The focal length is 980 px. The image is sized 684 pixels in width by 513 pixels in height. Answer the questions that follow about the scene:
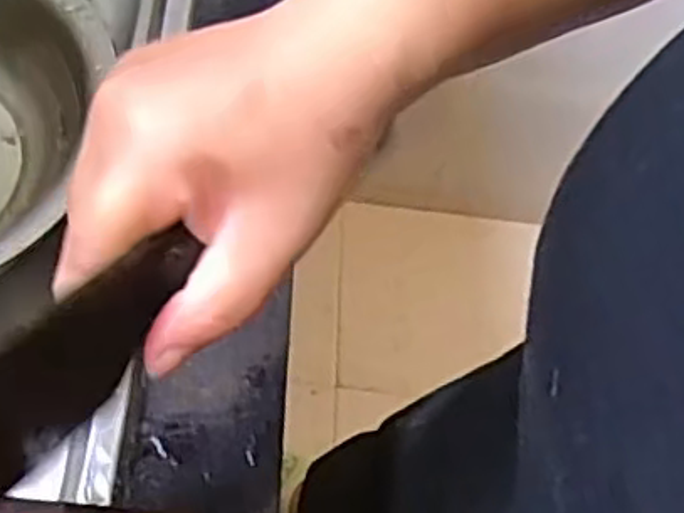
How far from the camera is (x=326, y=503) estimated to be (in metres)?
0.775

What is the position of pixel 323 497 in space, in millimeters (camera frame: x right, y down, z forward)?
(-20, 181, 778)

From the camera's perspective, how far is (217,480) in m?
0.404

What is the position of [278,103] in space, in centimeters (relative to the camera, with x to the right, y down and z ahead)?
(-1.9, -4.3, 26.9)

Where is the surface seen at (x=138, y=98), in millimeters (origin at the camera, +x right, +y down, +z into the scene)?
(-57, -44, 263)

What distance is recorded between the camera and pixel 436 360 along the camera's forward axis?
4.562 feet

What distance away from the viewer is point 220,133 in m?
0.259

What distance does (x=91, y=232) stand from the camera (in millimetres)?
258

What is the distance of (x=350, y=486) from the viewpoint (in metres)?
0.783

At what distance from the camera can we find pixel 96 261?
0.846 ft

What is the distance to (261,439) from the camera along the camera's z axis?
1.376ft

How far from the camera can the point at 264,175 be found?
263mm
